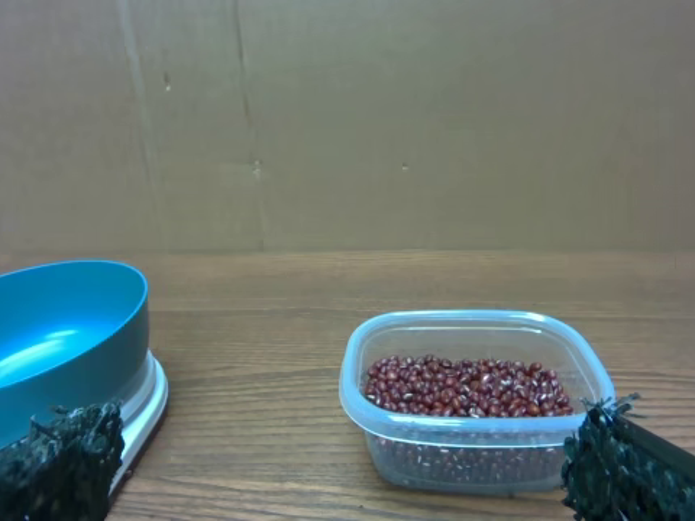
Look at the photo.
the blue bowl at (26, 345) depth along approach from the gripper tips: 23.7 cm.
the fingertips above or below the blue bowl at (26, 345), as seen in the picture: Below.
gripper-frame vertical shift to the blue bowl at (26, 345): Down: 14.7 cm.
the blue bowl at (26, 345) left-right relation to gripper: Left.
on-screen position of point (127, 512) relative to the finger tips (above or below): Below.
